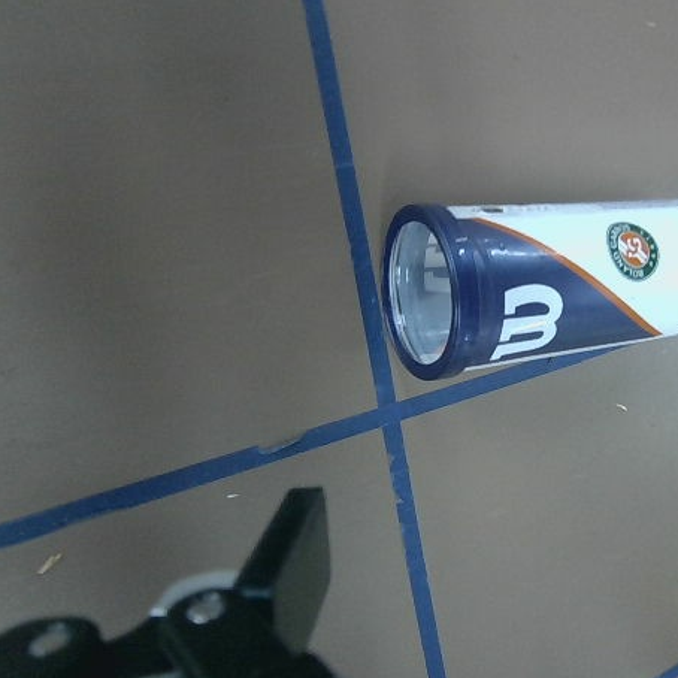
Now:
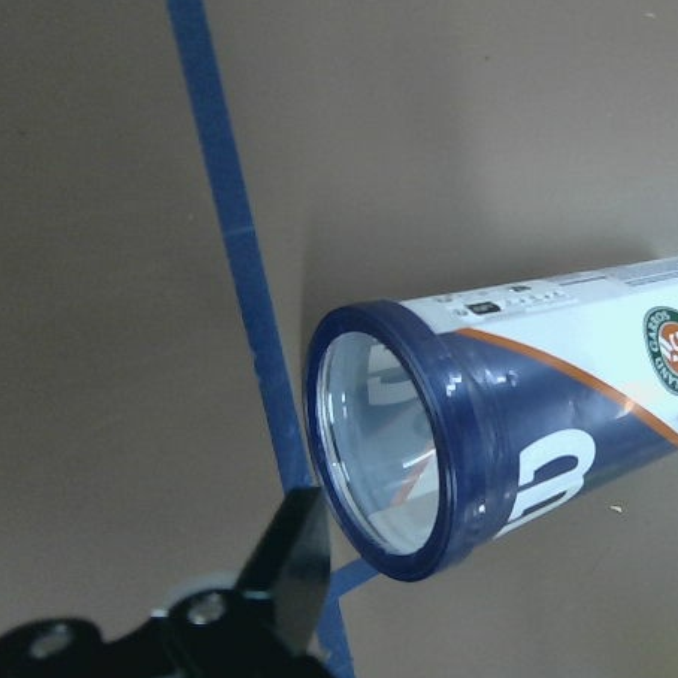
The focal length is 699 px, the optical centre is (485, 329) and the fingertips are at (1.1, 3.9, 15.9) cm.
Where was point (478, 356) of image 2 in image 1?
[482, 233]
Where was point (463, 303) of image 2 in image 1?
[480, 207]
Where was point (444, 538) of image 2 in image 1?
[451, 347]
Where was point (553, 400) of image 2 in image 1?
[529, 264]
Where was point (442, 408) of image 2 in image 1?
[455, 259]
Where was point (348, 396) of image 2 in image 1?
[410, 270]
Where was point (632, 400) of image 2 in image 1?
[591, 276]
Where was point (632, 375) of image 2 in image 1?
[592, 259]
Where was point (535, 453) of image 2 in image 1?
[516, 295]
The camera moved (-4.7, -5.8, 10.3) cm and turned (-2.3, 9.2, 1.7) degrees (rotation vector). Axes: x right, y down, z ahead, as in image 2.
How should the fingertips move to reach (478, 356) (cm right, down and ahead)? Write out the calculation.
Same point in image 1: (482, 233)
Lens distortion: small
With the camera's turn undone = (482, 233) rotated by (2.3, -9.2, -1.7) degrees = (365, 204)
Shift in y = 204 - 356 = -152 px
Pixels from centre = 204 - 329 = -125 px
Depth = (focal length · move down - pixels from centre · move ahead) / shift = (699 · (-5.8) - (-125) · 10.3) / (-152) = (-4054.2 - (-1287.5)) / (-152) = -2766.7 / (-152) = 18.2 cm
Right of the camera = (x - centre x) · depth / focal length = (478 - 485) · 18.2 / 699 = -0.2 cm
Down from the camera = (y - centre y) · depth / focal length = (356 - 329) · 18.2 / 699 = 0.7 cm
From the fingertips = (right, down, depth) - fingertips = (-0.2, 0.7, 18.2) - (1.1, 3.9, 15.9) = (-1.3, -3.2, 2.3) cm
Between the fingers? no
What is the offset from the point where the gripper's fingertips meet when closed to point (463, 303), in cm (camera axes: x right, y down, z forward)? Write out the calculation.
Same point in image 1: (480, 207)
Lens distortion: small
With the camera's turn undone = (480, 207) rotated by (2.3, -9.2, -1.7) degrees = (362, 178)
Shift in y = 178 - 303 = -125 px
Pixels from centre = 178 - 329 = -151 px
Depth = (focal length · move down - pixels from centre · move ahead) / shift = (699 · (-5.8) - (-151) · 10.3) / (-125) = (-4054.2 - (-1555.3)) / (-125) = -2498.9 / (-125) = 20.0 cm
Right of the camera = (x - centre x) · depth / focal length = (463 - 485) · 20.0 / 699 = -0.6 cm
Down from the camera = (y - centre y) · depth / focal length = (303 - 329) · 20.0 / 699 = -0.7 cm
From the fingertips = (right, down, depth) - fingertips = (-0.6, -0.7, 20.0) - (1.1, 3.9, 15.9) = (-1.7, -4.6, 4.1) cm
Between the fingers? no
